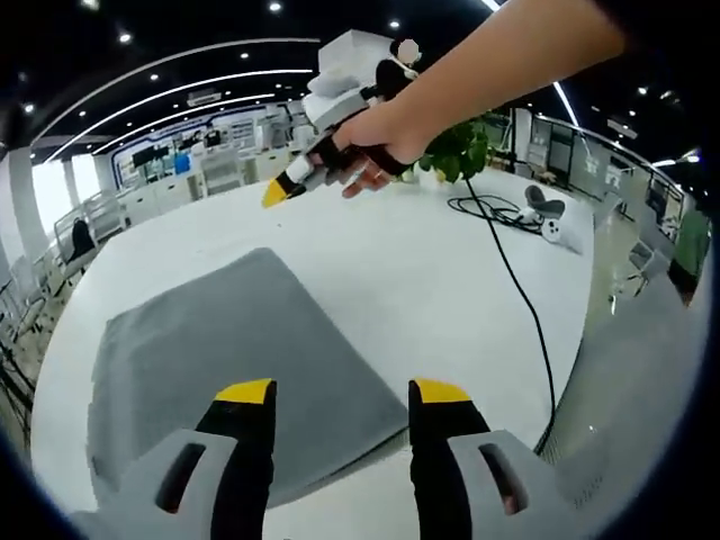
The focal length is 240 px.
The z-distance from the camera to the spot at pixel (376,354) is 9in.
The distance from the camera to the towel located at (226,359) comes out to 9in.
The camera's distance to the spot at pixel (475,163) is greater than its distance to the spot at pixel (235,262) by 7in.
